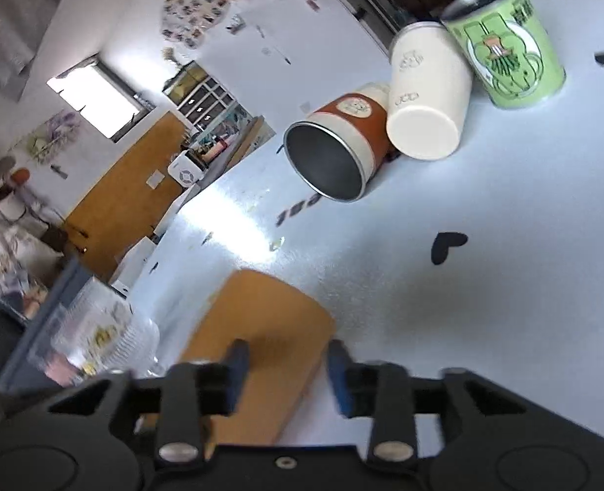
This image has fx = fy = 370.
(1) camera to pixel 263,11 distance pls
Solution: ~2.13 m.
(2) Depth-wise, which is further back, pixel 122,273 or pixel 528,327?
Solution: Pixel 122,273.
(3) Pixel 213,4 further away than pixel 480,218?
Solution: Yes.
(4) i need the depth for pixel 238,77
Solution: ~2.52 m.
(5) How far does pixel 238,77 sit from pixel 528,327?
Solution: ~2.77 m.
